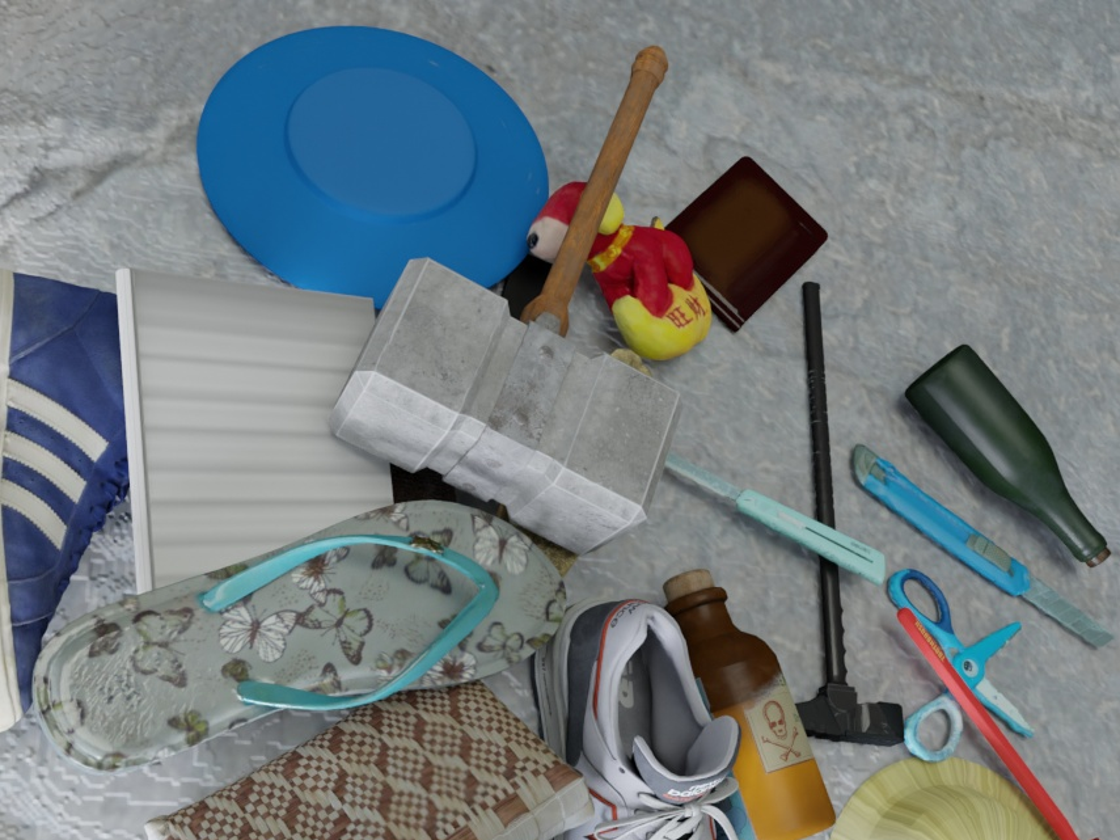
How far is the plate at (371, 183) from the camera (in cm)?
76.3
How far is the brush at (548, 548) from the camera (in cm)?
71.3
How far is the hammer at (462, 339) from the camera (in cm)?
68.6
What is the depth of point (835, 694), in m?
0.779
